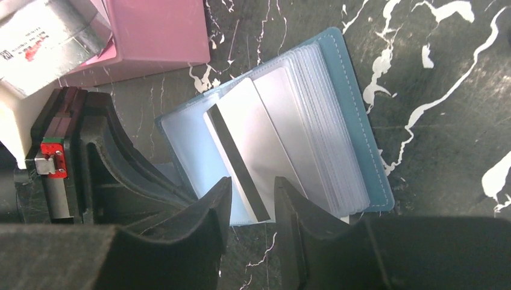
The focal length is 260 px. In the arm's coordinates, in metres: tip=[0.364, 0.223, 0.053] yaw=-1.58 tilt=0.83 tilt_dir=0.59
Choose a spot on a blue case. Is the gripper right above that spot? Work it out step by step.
Blue case: at (181, 125)
Spot straight below the gripper: (268, 172)
Offset right in the image ≈ -0.079 m
Offset up in the image ≈ 0.023 m
Image right, in the arm's axes = (cos(yaw), sin(yaw)) = (cos(-1.58), sin(-1.58)) = (-0.009, -1.000)
Image up, in the arm's axes = (-sin(yaw), cos(yaw)) = (1.000, -0.009)
Move = offset right × image right + offset up × image up = -0.079 × (-0.009, -1.000) + 0.023 × (1.000, -0.009) = (0.024, 0.079) m
Target = tip + move = (0.364, 0.223) + (0.024, 0.079) = (0.388, 0.302) m
Distance to move = √(0.024² + 0.079²) = 0.083 m
Lined up (within 0.02 m)? 0.083 ≥ 0.02, so no
